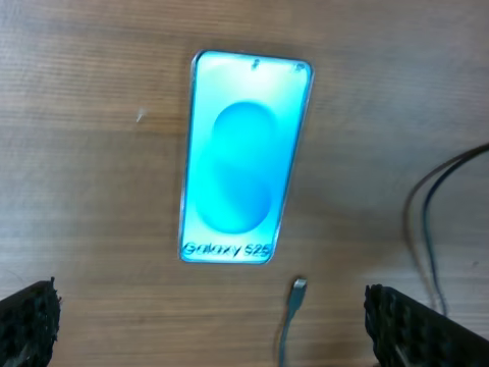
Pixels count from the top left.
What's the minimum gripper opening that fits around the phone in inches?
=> 2.7 inches.
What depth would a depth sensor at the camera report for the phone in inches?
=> 7.7 inches.
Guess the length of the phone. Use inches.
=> 5.6 inches.
